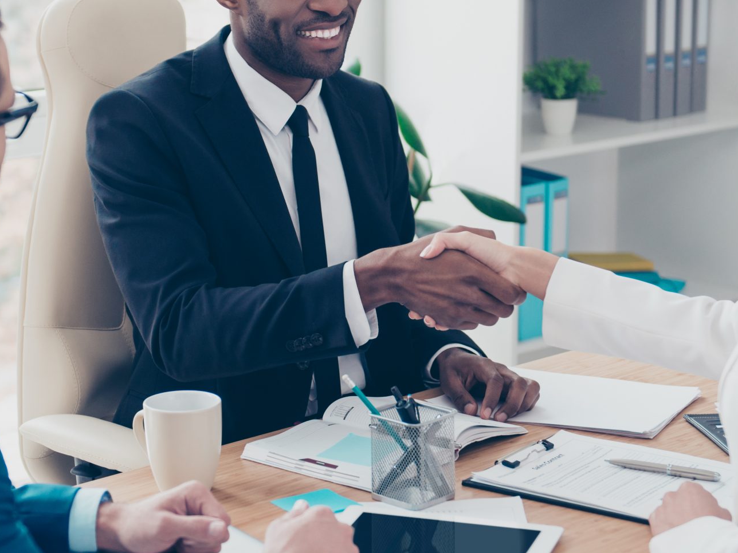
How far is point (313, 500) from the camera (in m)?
1.411
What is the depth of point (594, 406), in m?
1.691
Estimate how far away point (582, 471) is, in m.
1.454
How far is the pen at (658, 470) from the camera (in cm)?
147.9
